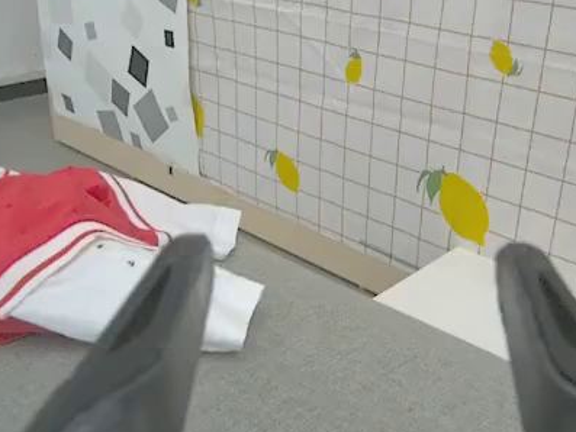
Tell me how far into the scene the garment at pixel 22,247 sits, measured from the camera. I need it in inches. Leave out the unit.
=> 15.8
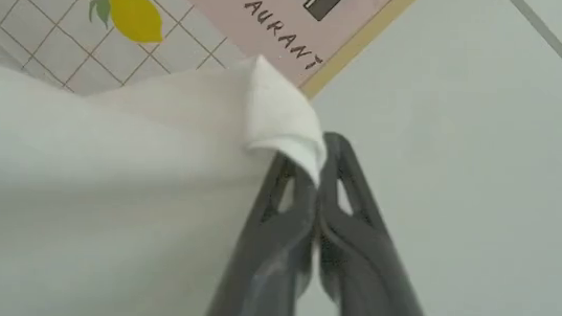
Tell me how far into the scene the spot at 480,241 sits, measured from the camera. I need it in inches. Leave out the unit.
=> 31.0
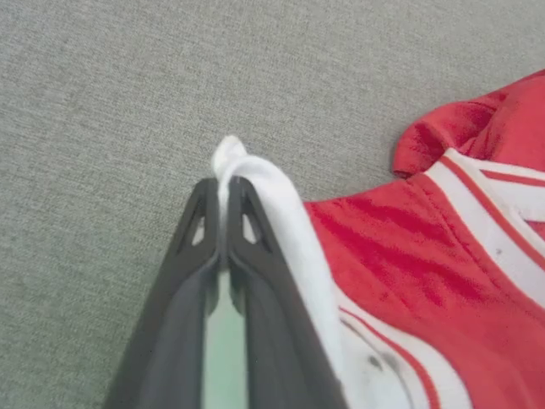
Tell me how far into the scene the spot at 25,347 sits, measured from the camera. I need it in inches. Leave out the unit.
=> 4.9
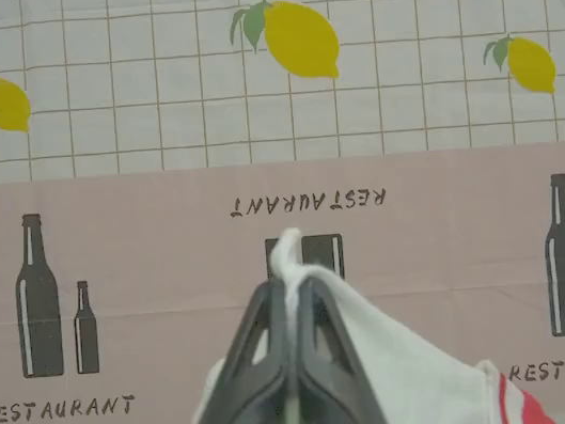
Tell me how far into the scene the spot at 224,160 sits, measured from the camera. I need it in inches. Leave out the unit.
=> 23.2
